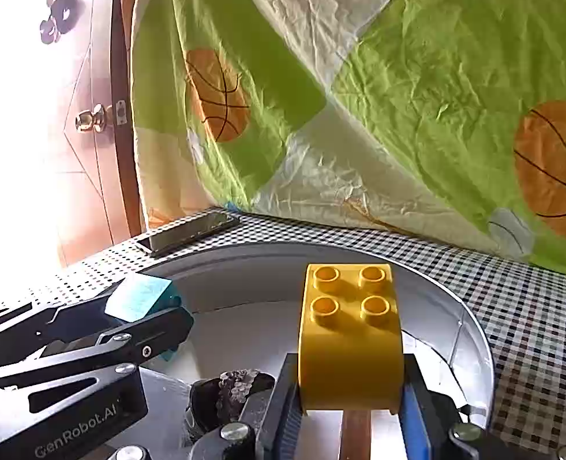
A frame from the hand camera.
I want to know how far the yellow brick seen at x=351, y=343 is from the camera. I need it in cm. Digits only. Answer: 10
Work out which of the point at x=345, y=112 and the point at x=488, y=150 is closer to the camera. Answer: point at x=488, y=150
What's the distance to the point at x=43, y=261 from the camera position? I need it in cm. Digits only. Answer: 128
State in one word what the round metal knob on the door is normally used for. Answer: Opening
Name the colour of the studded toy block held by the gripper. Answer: The toy block is yellow.
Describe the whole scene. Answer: A black robotic gripper holds a yellow toy brick with four studs over a round grey container that has a few other items in it. The container sits on a black-and-white checked surface, with a dark phone-like object behind it. In the background are a door and a green and white fabric with orange ball designs.
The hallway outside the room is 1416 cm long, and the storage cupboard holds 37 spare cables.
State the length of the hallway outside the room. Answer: The hallway outside the room is 1416 cm long.
